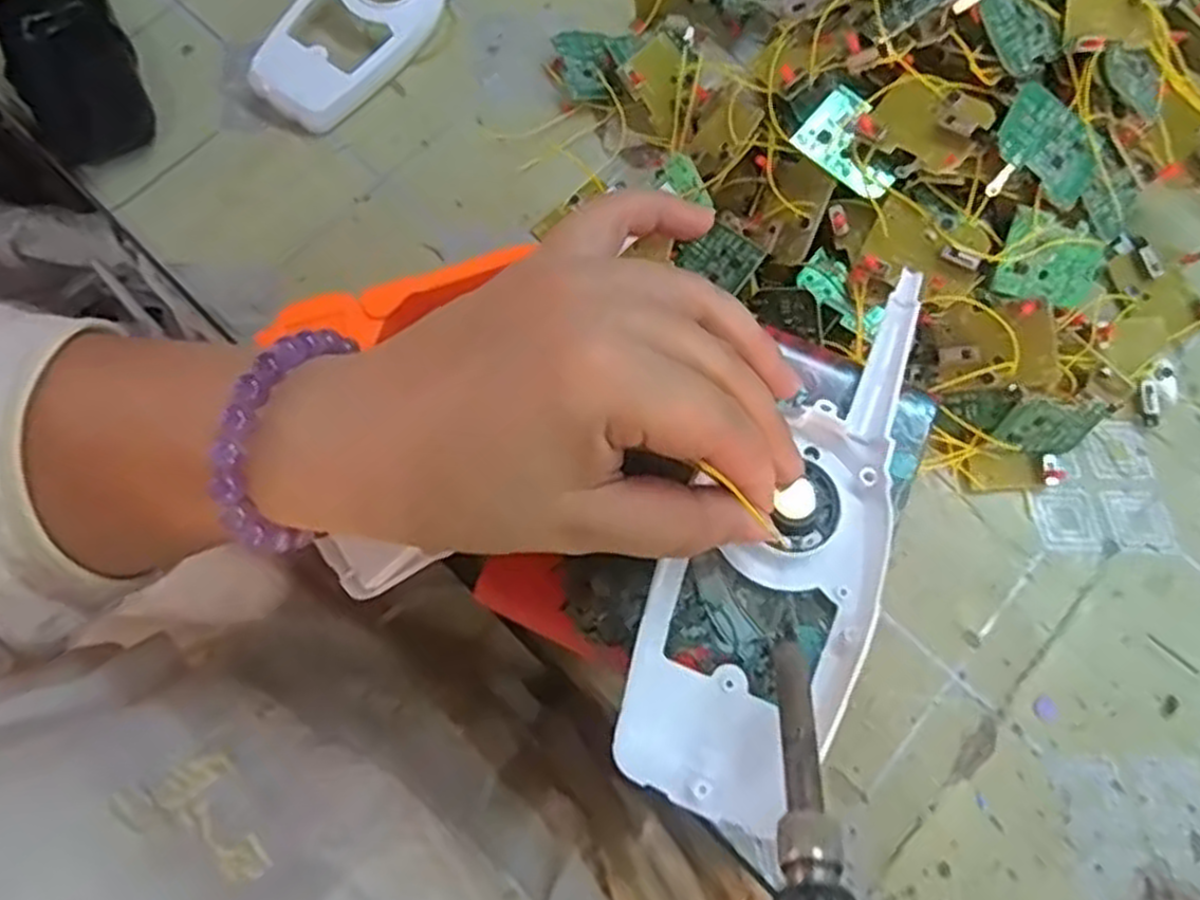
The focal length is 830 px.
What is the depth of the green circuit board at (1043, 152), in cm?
31.6
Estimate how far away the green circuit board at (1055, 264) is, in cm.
32.5
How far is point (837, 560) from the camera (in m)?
0.23
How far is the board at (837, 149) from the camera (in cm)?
33.1
